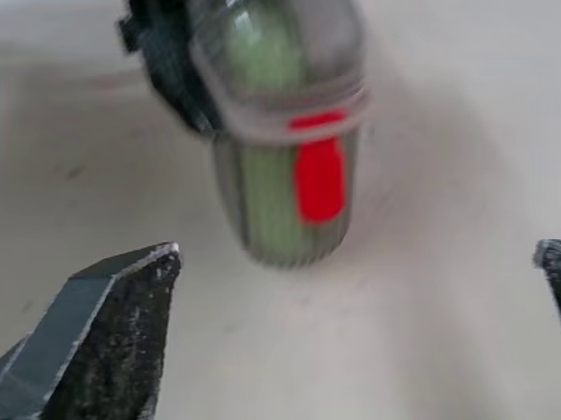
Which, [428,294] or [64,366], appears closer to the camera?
[64,366]

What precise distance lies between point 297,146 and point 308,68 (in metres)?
0.025

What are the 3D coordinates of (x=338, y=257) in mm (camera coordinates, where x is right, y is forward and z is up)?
(23, 211, -19)

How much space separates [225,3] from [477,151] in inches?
5.70

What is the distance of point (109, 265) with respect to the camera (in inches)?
3.18

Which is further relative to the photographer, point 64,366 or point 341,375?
point 341,375

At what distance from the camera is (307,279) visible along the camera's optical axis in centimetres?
20.5

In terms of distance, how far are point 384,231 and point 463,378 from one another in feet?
0.226

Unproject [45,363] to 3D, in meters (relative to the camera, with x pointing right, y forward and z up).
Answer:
(-0.027, 0.062, -0.018)

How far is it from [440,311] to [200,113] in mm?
109

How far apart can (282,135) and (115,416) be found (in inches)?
4.24

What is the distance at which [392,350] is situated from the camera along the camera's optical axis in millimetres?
179

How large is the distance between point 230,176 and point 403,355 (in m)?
0.086

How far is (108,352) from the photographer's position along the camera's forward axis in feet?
0.233

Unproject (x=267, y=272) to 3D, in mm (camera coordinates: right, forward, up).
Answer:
(-5, 209, -25)

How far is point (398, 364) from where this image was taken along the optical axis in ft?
0.574

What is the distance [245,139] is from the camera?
17.0cm

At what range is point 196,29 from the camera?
168 millimetres

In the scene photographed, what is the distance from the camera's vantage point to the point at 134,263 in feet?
0.272

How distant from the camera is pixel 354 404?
0.167 m
